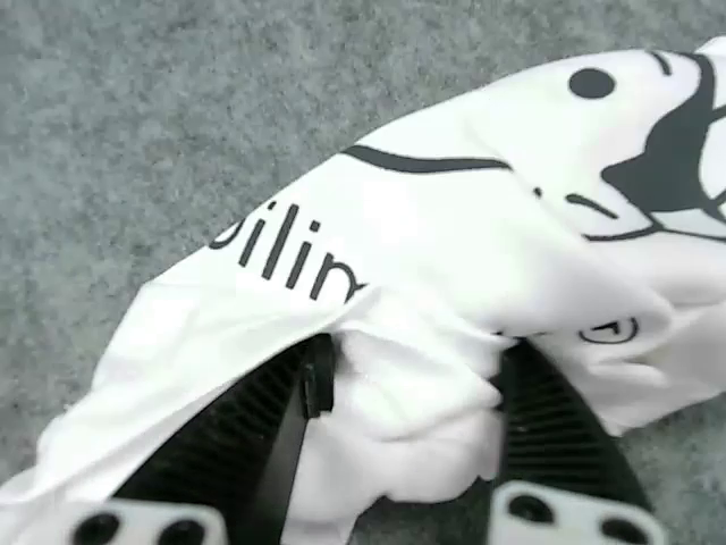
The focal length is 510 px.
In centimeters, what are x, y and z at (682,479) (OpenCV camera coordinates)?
(7.1, 4.5, 11.0)

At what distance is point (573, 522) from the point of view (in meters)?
0.072

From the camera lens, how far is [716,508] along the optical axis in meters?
0.109

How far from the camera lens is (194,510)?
0.246 ft

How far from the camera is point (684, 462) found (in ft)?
0.361

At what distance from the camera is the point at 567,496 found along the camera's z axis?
76mm

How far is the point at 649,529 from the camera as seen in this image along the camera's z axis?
0.234 ft

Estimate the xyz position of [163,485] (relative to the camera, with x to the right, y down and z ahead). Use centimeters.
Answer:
(-3.0, 3.5, 8.2)

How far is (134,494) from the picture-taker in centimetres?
8.0

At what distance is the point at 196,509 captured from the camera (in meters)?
0.075

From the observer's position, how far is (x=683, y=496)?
109 mm

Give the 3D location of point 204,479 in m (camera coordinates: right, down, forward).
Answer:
(-0.024, 0.035, 0.085)
